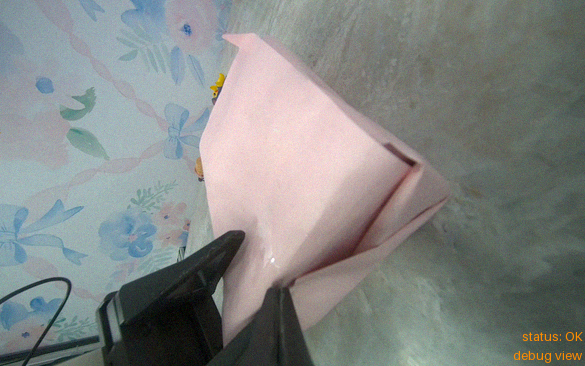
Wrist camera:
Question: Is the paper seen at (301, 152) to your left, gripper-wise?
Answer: no

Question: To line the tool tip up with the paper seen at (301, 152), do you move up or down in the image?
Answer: up

